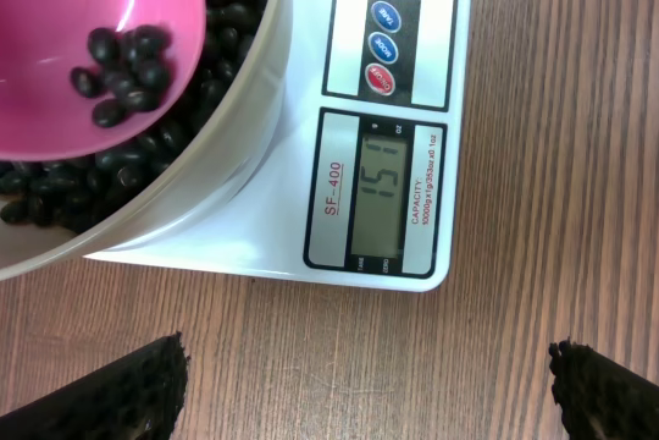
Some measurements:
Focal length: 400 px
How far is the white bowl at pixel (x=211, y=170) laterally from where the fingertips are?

Left 4.2 cm.

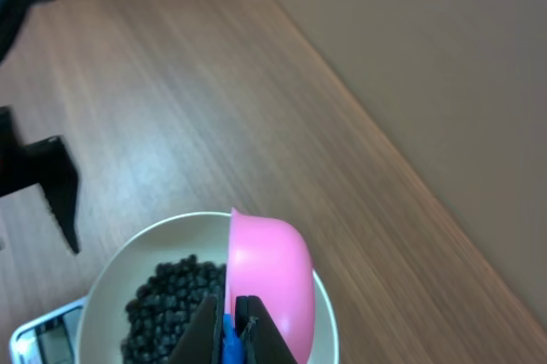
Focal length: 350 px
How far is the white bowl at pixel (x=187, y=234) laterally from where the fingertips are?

Left 3.7 cm.

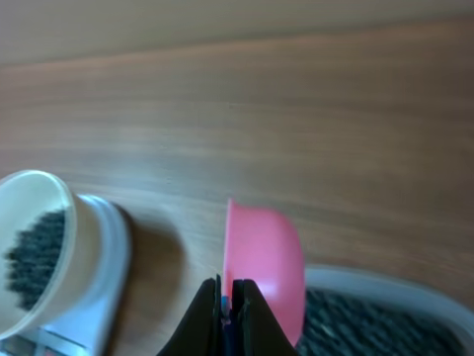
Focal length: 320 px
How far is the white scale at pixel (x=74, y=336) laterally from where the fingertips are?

Left 17.0 cm.

